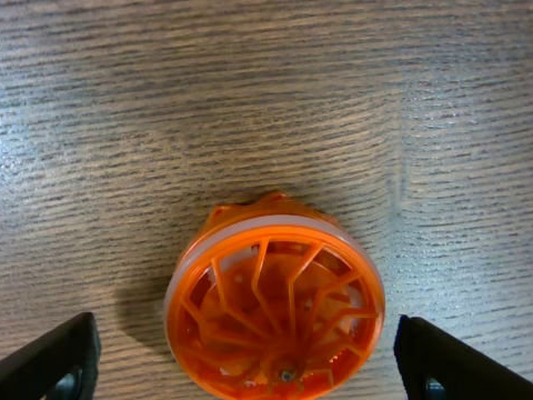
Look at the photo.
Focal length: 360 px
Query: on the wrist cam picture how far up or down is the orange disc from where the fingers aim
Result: 1.7 centimeters up.
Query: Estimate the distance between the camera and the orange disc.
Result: Around 8.0 centimeters.
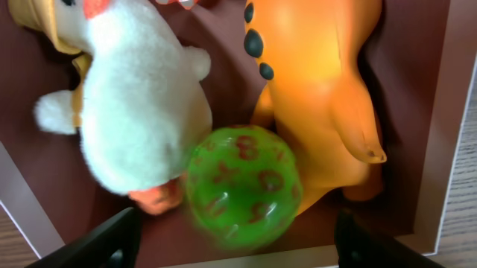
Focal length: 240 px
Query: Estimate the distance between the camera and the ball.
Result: Around 11.4 centimeters.
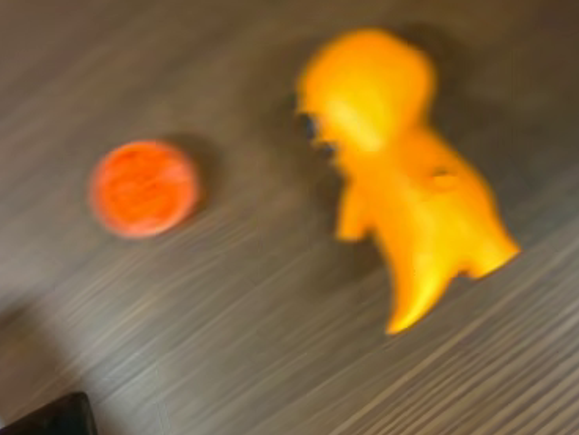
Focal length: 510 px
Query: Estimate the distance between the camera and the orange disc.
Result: Around 28.0 centimeters.
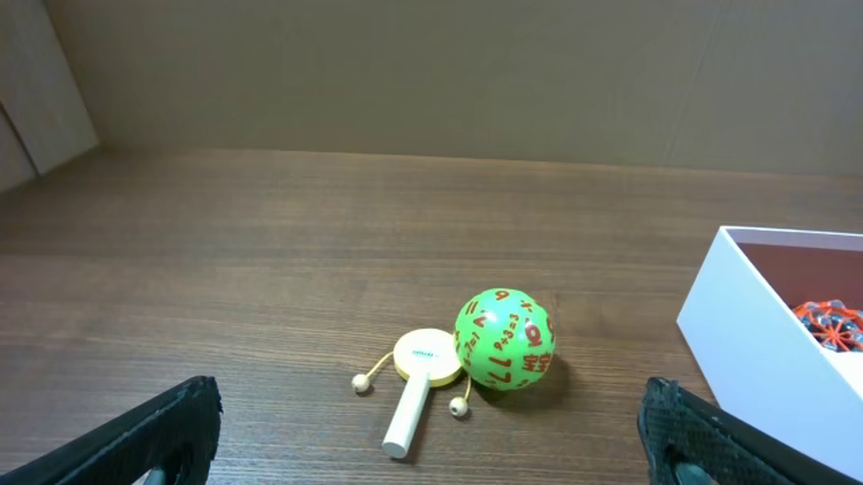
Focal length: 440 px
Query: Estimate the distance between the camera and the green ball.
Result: Around 26.2 centimeters.
